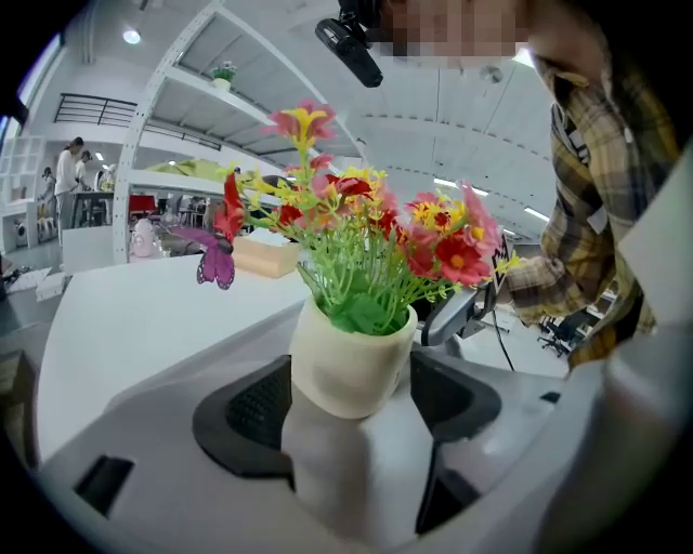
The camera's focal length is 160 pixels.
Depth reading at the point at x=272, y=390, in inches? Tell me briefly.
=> Roughly 2.5 inches from the viewpoint.
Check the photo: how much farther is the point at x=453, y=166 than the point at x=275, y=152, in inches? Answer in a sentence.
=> That's about 70.4 inches.
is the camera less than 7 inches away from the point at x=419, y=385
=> Yes
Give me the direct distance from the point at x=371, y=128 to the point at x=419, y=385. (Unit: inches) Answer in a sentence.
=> That's roughly 131.4 inches.
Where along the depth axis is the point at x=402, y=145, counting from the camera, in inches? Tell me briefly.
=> Maybe 101.4 inches.
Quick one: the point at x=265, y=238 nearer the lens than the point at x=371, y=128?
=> Yes
